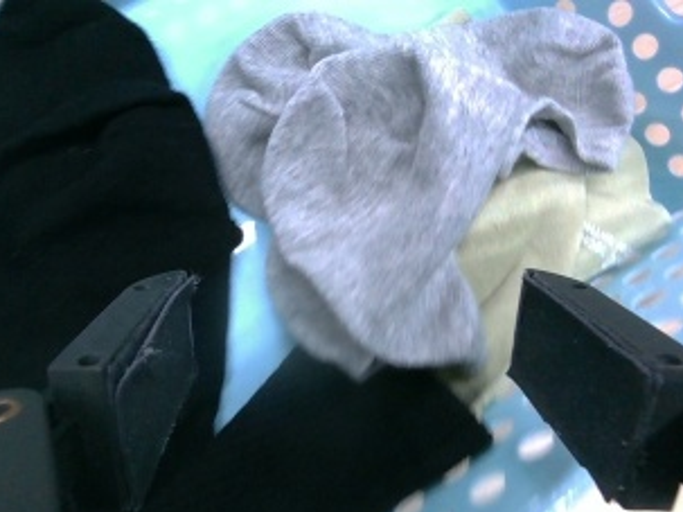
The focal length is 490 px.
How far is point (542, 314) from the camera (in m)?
0.087
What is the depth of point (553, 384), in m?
0.085
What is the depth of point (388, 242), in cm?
14.1
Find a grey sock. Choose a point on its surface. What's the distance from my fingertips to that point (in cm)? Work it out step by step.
Where the fingertips would meet: at (348, 303), depth ~ 11.4 cm
Grey sock: at (370, 127), depth ~ 15.1 cm
Forward = object depth - fingertip depth = 15.1 - 11.4 = 3.7 cm
Right of the fingertips ~ 1.0 cm
Down from the fingertips ~ -5.2 cm
Straight-line distance = sqrt(forward**2 + right**2 + down**2) = sqrt(3.7**2 + 1.0**2 + (-5.2)**2) = 6.5 cm
